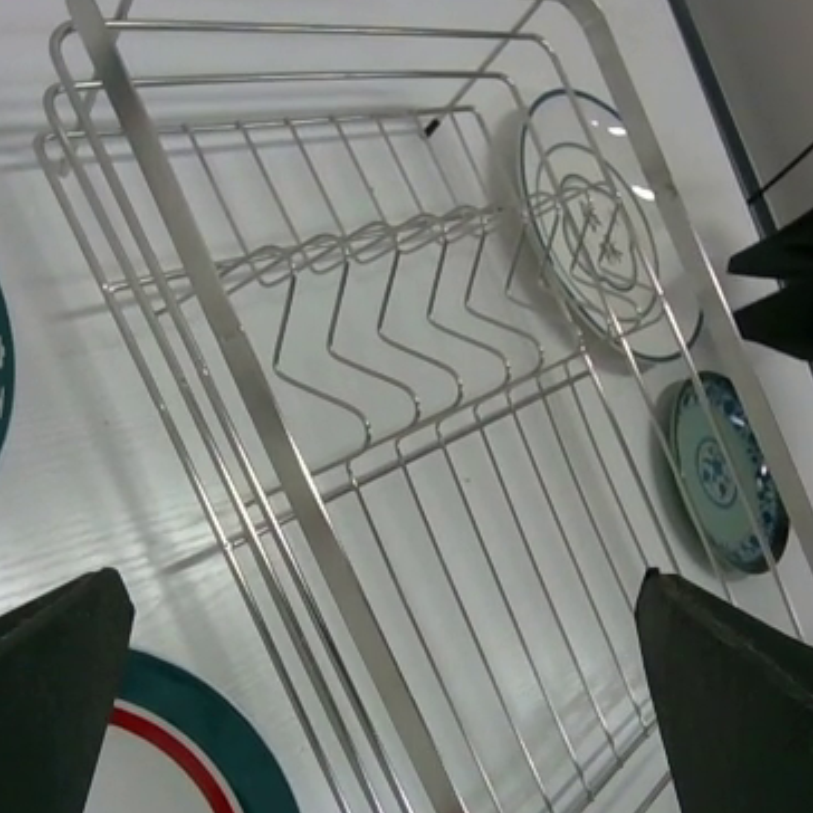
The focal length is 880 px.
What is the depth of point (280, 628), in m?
0.369
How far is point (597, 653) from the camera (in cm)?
50.2
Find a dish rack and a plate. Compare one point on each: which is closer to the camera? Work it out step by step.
Dish rack: pixel (425, 463), depth ≈ 44.9 cm
Plate: pixel (599, 237), depth ≈ 61.5 cm
Compare the depths: 44.9 < 61.5
Closer: dish rack
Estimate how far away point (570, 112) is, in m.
0.633
